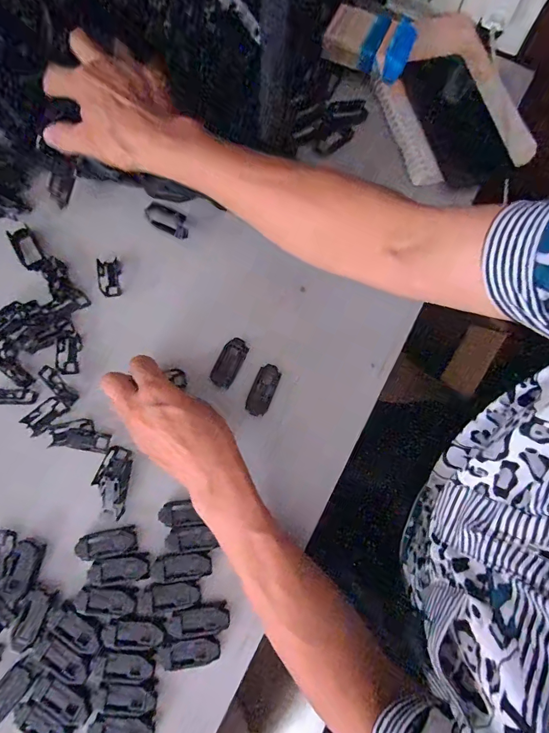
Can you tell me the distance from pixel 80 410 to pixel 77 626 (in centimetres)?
18.4

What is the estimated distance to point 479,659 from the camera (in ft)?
0.695

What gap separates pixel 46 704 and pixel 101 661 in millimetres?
50

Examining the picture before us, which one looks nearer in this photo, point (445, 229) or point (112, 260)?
point (445, 229)

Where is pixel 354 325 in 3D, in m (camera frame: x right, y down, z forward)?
(0.082, -0.040, 0.405)

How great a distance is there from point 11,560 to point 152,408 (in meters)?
0.189

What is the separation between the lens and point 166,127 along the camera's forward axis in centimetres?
33.1

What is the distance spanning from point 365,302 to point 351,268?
0.078m

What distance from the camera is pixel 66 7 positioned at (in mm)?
398

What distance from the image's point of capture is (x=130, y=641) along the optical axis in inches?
11.84

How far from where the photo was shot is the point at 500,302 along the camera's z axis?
257 millimetres

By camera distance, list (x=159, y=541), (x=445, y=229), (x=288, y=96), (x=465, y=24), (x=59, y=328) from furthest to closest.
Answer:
1. (x=465, y=24)
2. (x=288, y=96)
3. (x=59, y=328)
4. (x=159, y=541)
5. (x=445, y=229)

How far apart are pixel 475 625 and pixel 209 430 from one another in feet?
0.705

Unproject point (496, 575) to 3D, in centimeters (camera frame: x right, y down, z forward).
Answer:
(13.8, 13.1, 23.1)

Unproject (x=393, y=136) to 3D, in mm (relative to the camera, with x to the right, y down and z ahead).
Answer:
(133, -255, 458)

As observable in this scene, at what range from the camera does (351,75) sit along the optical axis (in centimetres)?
47.0

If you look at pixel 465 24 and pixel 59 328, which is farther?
pixel 465 24

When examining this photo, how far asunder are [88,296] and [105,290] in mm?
17

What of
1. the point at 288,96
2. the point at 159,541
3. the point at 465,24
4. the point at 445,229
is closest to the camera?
the point at 445,229

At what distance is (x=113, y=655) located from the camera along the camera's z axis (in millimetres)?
297

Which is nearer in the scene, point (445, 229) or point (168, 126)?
point (445, 229)

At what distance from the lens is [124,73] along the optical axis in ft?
1.110

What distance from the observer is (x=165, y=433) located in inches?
11.39
